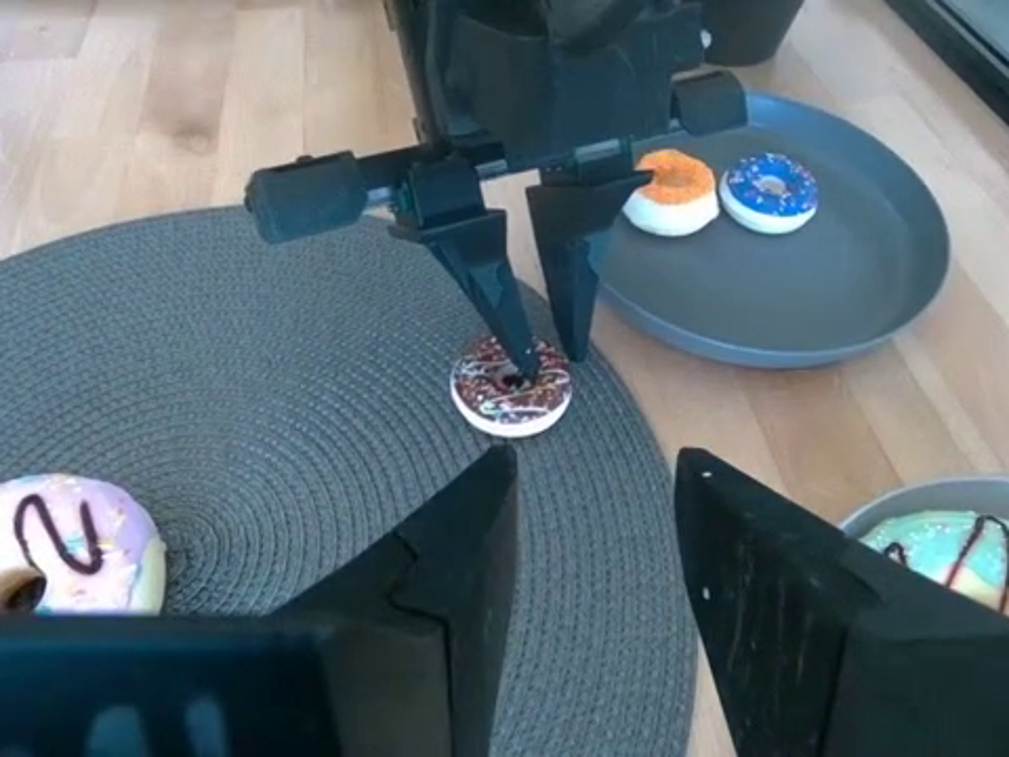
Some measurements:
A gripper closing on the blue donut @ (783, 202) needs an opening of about 46 mm.
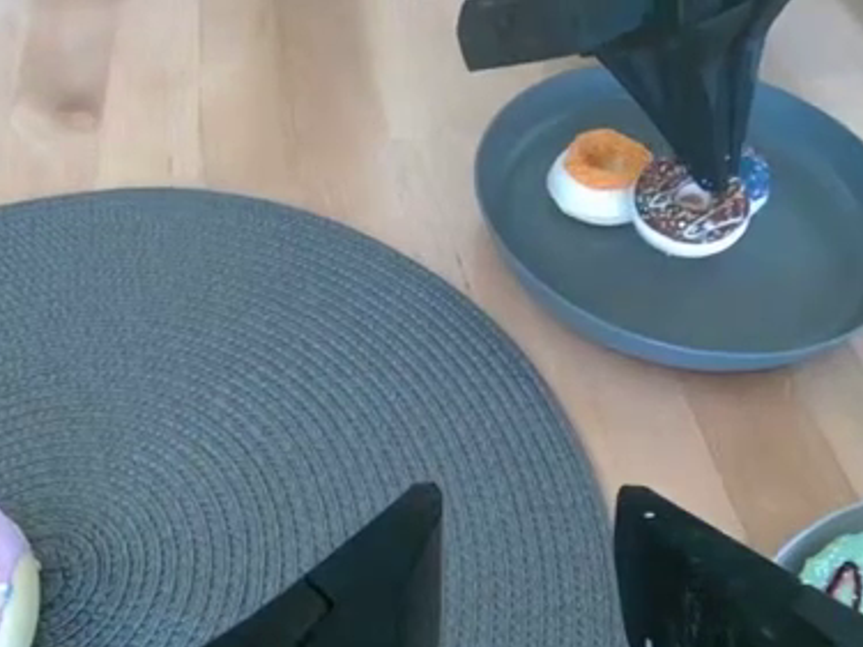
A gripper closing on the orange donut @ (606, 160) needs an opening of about 33 mm.
